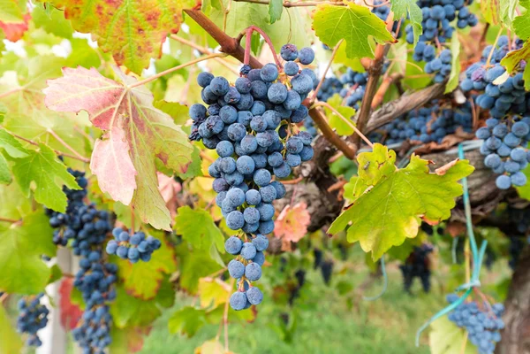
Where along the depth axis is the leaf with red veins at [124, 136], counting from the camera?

416 mm.

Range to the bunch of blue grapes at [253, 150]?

385 mm.

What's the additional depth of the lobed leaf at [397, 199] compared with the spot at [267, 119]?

90 mm.

